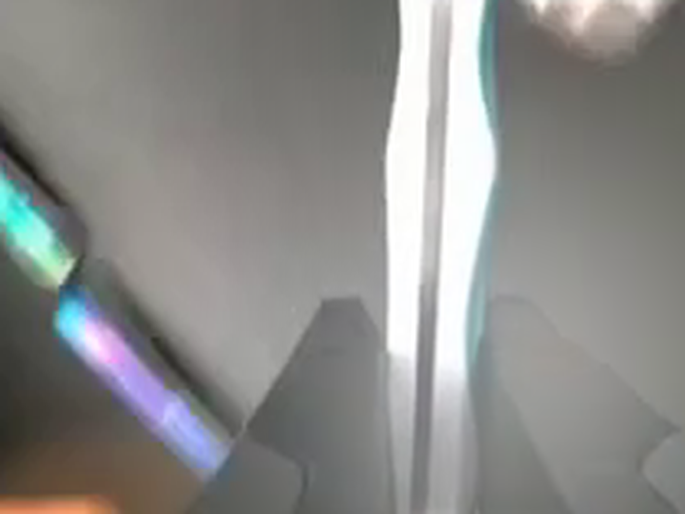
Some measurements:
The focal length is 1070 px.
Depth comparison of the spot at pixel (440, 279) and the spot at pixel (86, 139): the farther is the spot at pixel (86, 139).
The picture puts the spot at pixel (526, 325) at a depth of 98 millimeters.
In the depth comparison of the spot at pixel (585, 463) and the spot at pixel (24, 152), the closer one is the spot at pixel (585, 463).
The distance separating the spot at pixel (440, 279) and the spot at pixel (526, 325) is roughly 12 millimeters.
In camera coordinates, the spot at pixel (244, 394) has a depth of 310 millimeters.
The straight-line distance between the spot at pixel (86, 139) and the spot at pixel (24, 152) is 28 millimeters.
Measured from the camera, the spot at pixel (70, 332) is 340 millimeters away.
